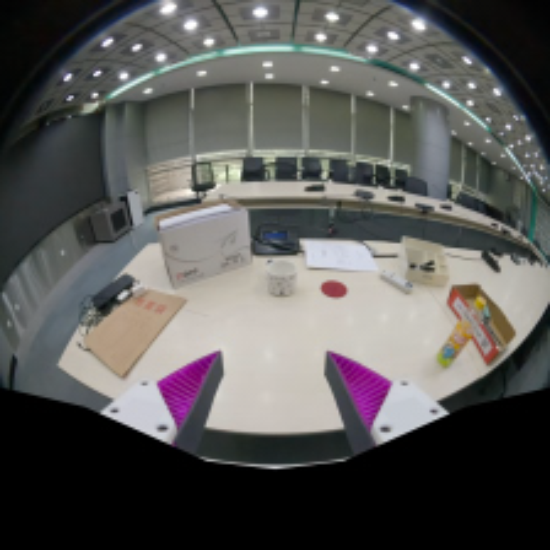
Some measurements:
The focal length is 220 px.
Query: Locate a pale table and estimate the distance from the camera (meters).
Result: (x=271, y=332), 0.55 m
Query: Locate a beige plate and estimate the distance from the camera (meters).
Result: not in the image
Query: At which pixel can you see a white box, and how far away, in meters?
Result: (x=205, y=241), 0.68 m
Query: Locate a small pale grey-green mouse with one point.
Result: small pale grey-green mouse not found
Query: Estimate depth: pixel (x=205, y=160). (Unit: meters) Number only.
Result: 4.49
Query: So how far away from us is pixel (x=303, y=200) in this picture in meters? Number only.
Result: 1.88
